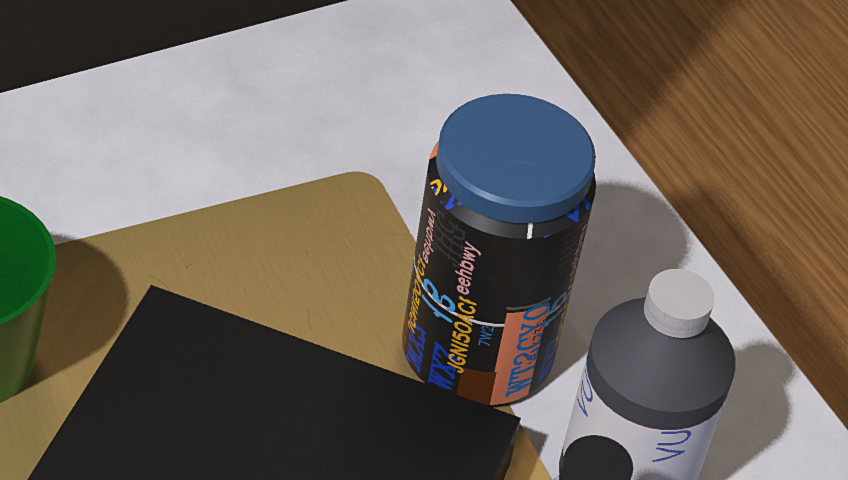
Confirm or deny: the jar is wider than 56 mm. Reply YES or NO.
YES
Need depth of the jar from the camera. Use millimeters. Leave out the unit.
927
